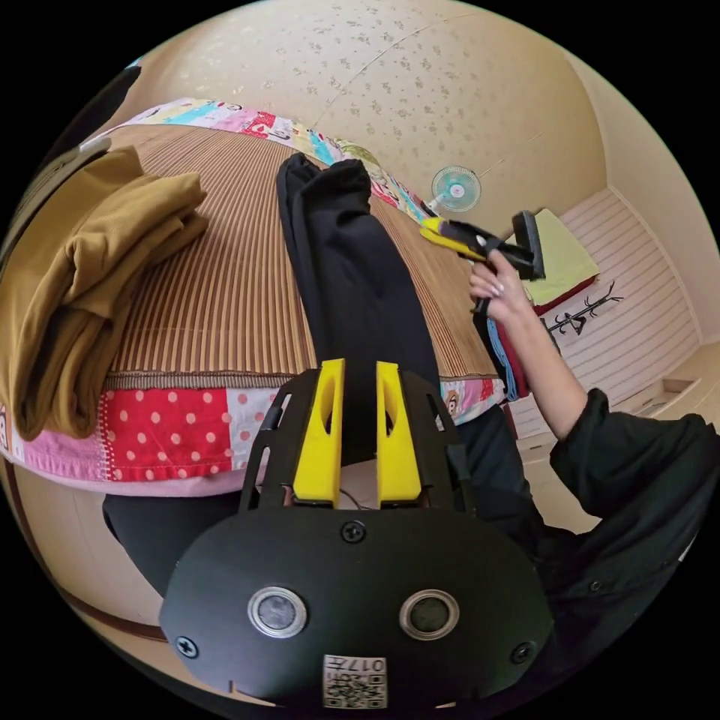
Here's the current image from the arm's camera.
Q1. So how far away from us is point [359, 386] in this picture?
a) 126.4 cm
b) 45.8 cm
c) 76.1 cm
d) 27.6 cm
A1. d)

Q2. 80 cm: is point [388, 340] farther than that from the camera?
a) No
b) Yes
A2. a)

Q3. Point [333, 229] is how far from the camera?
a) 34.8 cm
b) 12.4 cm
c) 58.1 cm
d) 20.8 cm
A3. a)

